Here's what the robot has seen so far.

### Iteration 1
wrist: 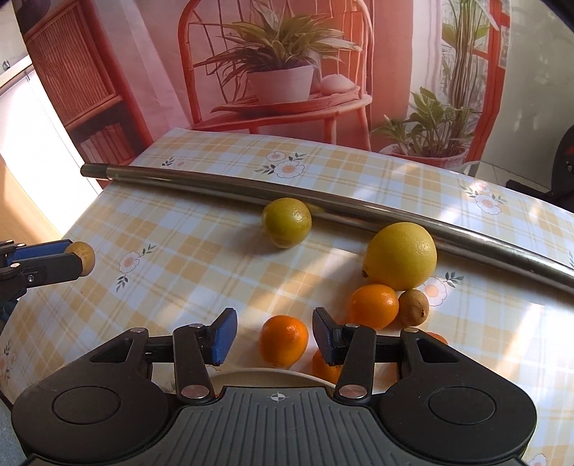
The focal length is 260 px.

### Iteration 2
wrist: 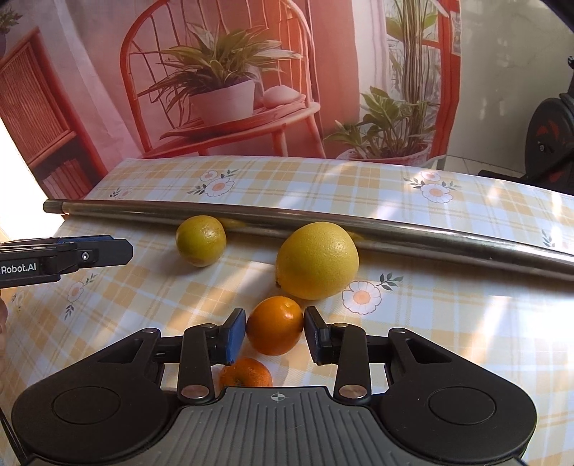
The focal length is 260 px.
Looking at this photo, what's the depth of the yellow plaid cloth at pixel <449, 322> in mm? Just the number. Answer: 166
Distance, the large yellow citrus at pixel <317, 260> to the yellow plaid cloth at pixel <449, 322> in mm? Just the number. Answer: 114
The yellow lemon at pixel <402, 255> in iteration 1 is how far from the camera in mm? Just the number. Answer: 182
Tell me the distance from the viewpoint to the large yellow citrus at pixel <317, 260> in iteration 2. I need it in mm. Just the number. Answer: 174
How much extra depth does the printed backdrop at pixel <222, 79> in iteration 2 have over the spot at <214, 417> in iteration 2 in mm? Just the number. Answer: 410
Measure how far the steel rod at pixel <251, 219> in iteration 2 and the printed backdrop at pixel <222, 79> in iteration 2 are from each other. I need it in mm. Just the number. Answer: 397
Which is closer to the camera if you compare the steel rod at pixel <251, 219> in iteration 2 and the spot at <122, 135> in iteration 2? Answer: steel rod at pixel <251, 219> in iteration 2
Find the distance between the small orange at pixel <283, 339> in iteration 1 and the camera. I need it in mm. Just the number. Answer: 174
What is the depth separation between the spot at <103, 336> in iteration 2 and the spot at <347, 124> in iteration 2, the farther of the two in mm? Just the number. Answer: 412
